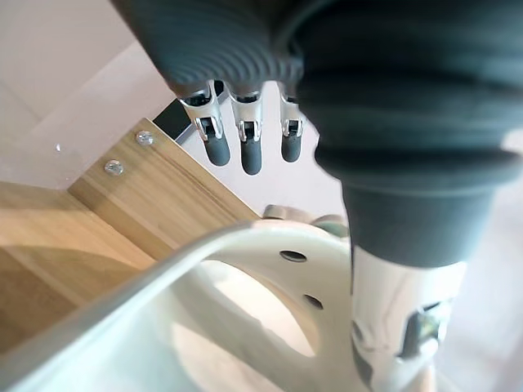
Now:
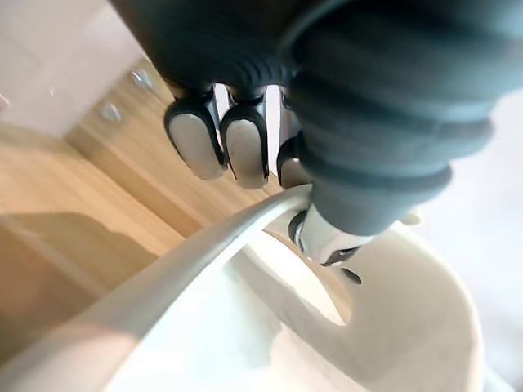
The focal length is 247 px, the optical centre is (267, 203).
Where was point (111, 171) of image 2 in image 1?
[113, 221]
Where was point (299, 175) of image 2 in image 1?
moved
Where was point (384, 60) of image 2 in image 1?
on the gripper
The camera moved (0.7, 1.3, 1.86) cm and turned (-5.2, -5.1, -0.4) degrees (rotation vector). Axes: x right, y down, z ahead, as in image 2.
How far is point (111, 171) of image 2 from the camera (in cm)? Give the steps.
Match in image 1: (113, 221)
Lens distortion: small
Without the rotation = (113, 221) rotated by (5.2, 5.1, 0.4) degrees = (142, 197)
Parallax in x = 142 − 111 = 31 px
Pixels from centre = 142 − 267 = -125 px
Depth = (focal length × move right − pixels from centre × move ahead) / parallax = (247 × 0.7 − (-125) × 1.86) / 31 = (172.9 − (-232.5)) / 31 = 405.4 / 31 = 13.1 cm
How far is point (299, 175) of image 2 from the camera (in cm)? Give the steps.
Match in image 1: it moved, so can't triangulate
Depth ≈ 9.0 cm
